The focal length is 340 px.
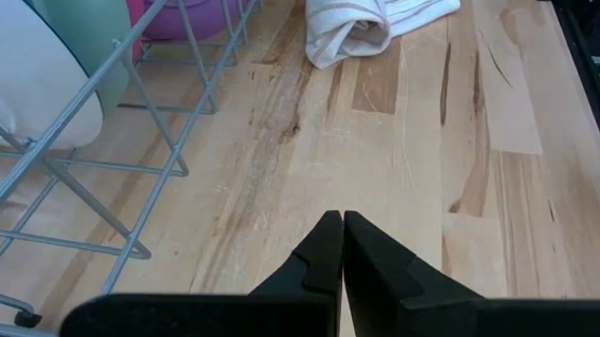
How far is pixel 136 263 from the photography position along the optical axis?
262mm

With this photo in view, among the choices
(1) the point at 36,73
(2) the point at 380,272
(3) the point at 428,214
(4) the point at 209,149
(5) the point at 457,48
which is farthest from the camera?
(5) the point at 457,48

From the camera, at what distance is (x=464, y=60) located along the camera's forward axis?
381mm

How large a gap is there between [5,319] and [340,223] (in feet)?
0.927

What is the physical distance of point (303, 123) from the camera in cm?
33.9

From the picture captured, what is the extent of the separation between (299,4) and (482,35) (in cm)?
23.9

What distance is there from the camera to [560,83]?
351mm

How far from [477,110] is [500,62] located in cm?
8.6

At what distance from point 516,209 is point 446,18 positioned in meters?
0.277

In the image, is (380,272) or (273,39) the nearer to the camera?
(380,272)

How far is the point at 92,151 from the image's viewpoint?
0.334 meters

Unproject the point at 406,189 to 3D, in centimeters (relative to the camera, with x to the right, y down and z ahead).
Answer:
(8.9, 1.8, 28.7)

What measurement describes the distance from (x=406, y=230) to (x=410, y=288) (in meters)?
0.215

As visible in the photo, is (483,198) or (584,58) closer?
(483,198)

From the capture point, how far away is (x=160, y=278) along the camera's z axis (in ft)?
0.834

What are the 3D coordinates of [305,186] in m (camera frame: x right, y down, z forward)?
(0.005, 0.016, 0.295)

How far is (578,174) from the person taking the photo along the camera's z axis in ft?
0.934

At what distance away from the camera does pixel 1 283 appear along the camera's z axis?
0.851ft

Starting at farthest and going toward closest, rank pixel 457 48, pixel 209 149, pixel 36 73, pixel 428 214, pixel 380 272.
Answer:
pixel 457 48 > pixel 209 149 > pixel 428 214 > pixel 36 73 > pixel 380 272

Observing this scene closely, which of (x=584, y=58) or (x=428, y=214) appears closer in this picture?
(x=428, y=214)

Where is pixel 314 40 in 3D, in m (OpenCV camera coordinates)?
(0.016, -0.139, 0.371)

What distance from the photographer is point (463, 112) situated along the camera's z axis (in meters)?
0.335

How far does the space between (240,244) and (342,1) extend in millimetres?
261
